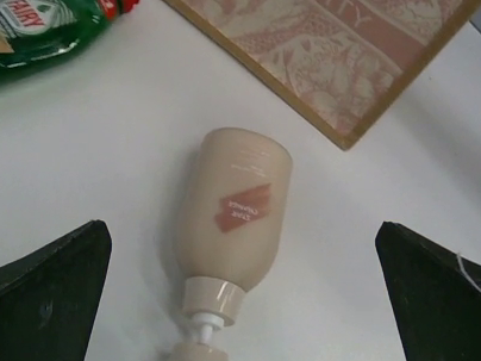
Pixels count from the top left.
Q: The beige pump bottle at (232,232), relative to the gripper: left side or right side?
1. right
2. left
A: 2
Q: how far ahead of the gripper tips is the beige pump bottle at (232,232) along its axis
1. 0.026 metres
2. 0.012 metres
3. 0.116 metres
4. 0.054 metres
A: 3
